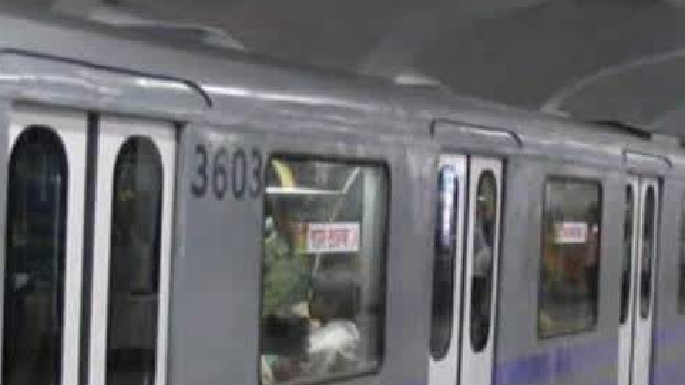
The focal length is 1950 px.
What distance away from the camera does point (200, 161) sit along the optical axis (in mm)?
7042

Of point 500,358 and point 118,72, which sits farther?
point 500,358

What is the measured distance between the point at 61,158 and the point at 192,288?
96 cm

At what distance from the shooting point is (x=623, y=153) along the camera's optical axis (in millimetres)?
13068

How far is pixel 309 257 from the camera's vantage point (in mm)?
8132

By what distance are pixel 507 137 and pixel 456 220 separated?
79 centimetres

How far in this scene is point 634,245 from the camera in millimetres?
13594

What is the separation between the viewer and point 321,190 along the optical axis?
8230mm

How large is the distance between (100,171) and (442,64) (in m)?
27.4

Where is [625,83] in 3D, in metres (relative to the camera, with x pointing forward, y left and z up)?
(41.31, -6.02, 2.31)

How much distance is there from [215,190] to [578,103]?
3534 centimetres

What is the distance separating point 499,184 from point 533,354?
1274 mm

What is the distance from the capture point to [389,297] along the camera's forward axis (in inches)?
354

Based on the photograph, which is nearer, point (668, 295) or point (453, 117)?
point (453, 117)

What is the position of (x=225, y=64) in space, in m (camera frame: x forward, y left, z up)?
(7.38, 0.44, 0.48)

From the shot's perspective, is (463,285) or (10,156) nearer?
(10,156)

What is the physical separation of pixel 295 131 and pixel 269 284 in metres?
0.63

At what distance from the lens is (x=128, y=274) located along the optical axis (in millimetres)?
6608

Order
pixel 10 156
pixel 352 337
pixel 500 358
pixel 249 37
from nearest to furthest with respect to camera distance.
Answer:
pixel 10 156 → pixel 352 337 → pixel 500 358 → pixel 249 37

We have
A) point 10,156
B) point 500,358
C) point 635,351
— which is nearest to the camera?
point 10,156

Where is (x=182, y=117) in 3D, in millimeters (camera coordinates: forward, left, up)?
(6904, 564, 264)

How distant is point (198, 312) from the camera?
23.1ft

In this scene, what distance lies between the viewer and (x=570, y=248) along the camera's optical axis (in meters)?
11.9
